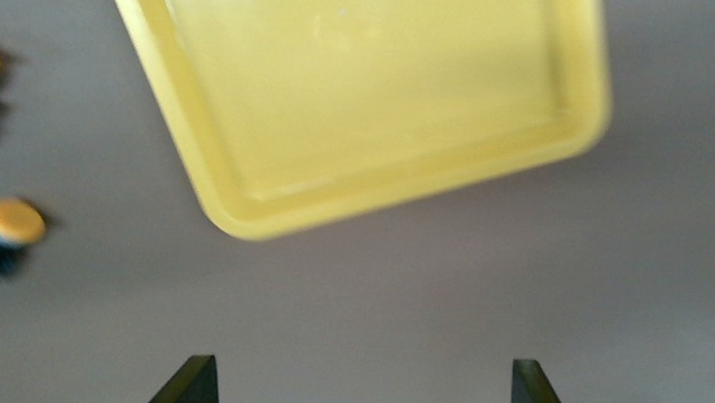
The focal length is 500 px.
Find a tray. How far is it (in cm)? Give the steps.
Position in the image: (360, 42)
Endpoints: (142, 62), (602, 19)
Span in the image = sqrt((602 - 142)^2 + (62 - 19)^2) = 462 px
Physical span ≈ 35.0 cm
Depth = focal length * physical span / span in the image = 500 * 35.0 / 462 = 37.9 cm
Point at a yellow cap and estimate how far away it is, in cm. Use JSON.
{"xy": [14, 220], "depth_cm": 39.4}
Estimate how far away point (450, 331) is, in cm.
49.3
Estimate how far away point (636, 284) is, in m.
0.494
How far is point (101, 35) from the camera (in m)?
0.379
